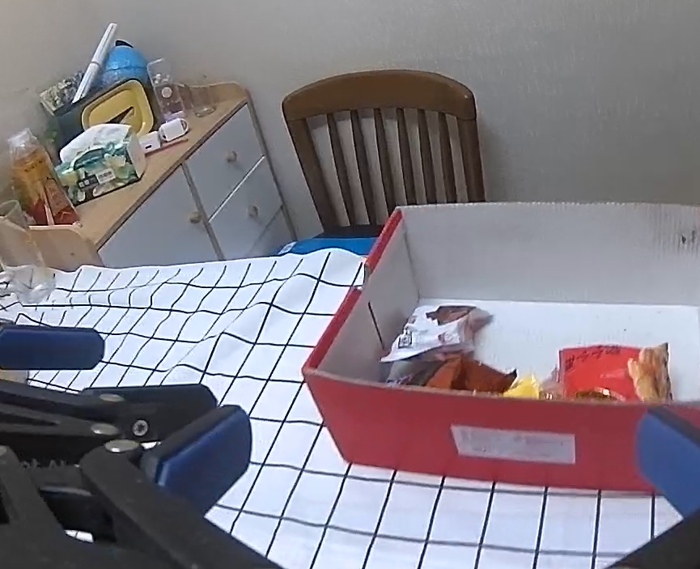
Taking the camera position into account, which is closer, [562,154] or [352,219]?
[562,154]

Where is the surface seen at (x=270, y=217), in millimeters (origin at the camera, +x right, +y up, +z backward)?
(-185, 154, -1386)

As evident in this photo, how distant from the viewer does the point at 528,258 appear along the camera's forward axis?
521mm

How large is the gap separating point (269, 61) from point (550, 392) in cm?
106.8

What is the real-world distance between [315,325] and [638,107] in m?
0.867

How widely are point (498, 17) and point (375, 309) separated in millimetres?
819

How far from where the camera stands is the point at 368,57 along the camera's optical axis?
1186 millimetres

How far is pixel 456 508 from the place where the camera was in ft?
1.319

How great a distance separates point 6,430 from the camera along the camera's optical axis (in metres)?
0.133

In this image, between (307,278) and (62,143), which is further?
(62,143)

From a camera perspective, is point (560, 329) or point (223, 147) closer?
point (560, 329)

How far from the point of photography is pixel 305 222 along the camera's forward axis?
58.23 inches

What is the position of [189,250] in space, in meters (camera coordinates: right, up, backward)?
(-0.300, 0.062, -1.099)

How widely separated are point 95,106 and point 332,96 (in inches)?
19.31

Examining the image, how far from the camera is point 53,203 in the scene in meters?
0.908

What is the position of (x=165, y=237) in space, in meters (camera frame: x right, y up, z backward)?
(-0.330, 0.081, -1.037)

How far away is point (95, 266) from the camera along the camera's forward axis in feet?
2.771

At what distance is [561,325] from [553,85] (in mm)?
768

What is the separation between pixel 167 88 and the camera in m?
1.235

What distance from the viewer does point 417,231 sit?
21.52 inches

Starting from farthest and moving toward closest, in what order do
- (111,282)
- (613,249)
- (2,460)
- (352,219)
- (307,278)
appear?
(352,219), (111,282), (307,278), (613,249), (2,460)

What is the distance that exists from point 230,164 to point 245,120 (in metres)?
0.129

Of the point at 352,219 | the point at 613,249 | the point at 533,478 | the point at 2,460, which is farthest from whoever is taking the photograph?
the point at 352,219
